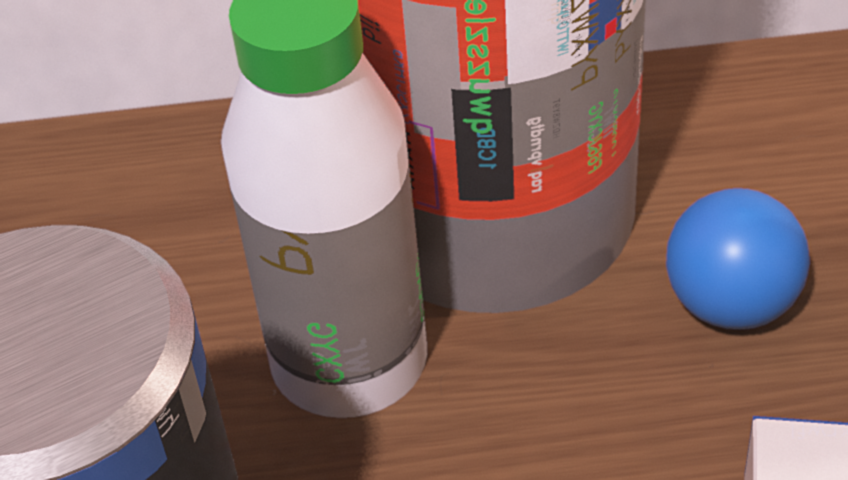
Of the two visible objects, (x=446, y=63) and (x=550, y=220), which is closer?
(x=446, y=63)

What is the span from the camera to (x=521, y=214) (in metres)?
0.43

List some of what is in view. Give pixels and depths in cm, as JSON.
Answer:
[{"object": "ball", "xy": [737, 258], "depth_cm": 42.3}]

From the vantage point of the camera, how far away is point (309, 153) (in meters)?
0.37

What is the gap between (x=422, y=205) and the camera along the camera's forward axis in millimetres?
434

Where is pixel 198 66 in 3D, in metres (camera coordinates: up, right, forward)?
(0.068, -0.089, 0.615)

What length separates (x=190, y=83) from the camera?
621mm

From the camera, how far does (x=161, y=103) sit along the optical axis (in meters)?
0.63

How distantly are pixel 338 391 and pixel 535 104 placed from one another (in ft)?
0.32

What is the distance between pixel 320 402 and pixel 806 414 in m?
0.13

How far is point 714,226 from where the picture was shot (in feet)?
1.40

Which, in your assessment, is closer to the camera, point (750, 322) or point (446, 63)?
point (446, 63)

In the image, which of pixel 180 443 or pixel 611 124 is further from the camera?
pixel 611 124

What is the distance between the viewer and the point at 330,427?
17.19 inches

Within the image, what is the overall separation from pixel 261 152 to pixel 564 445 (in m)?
0.12

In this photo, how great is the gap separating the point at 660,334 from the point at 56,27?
0.28 meters

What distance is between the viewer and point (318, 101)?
364mm

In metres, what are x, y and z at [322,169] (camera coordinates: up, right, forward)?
(0.017, -0.024, 0.371)
